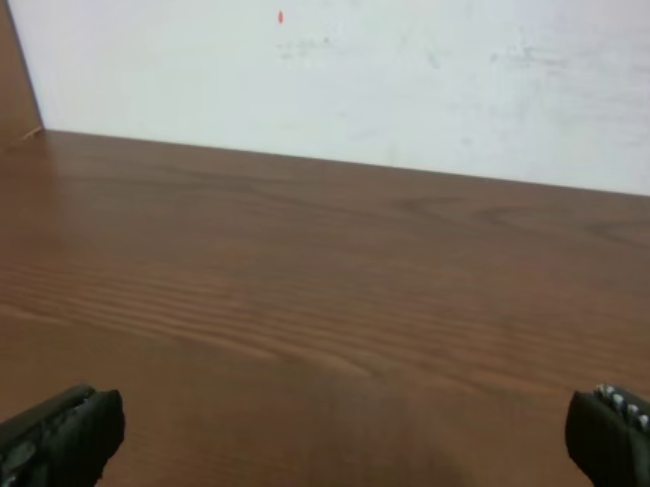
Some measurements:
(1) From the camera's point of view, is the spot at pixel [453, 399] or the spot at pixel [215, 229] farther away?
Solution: The spot at pixel [215, 229]
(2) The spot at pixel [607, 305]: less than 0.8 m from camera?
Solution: Yes
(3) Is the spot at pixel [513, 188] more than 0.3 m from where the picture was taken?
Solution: Yes
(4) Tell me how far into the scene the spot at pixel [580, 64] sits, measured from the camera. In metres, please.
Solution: 0.504 m
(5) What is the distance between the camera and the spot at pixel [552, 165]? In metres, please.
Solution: 0.566 m
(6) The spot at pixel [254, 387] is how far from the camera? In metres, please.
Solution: 0.311 m
